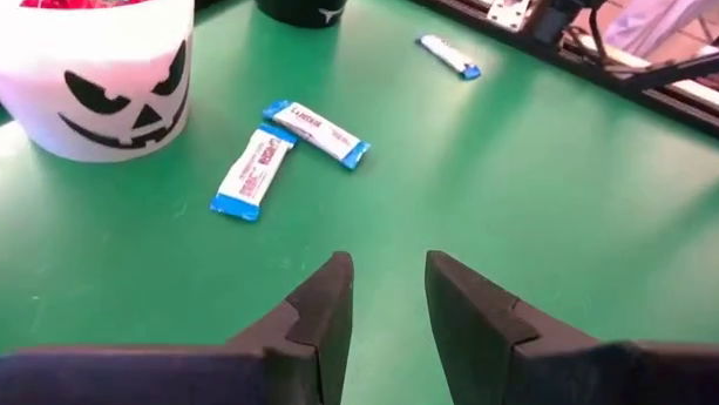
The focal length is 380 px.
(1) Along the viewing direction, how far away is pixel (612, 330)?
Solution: about 28 cm
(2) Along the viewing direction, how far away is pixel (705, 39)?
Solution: about 285 cm
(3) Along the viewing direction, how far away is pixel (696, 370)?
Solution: about 4 cm
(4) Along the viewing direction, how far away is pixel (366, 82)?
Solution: about 40 cm
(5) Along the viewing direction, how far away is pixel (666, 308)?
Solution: about 30 cm
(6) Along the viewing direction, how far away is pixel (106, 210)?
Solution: about 25 cm
